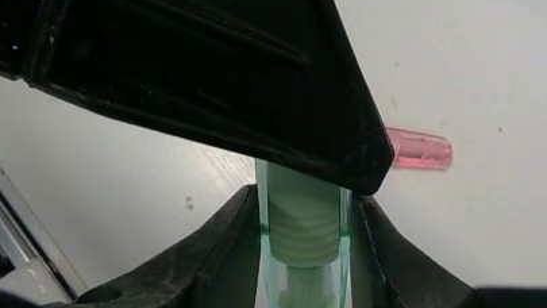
(1) How far apart are the jaw tips and the pink stick seen at x=420, y=149? No need to be exact. Spell it out.
Solution: twenty-two centimetres
(2) fingertips to the translucent green pen seen at x=307, y=298 under 7 centimetres? Yes or no?
Solution: yes
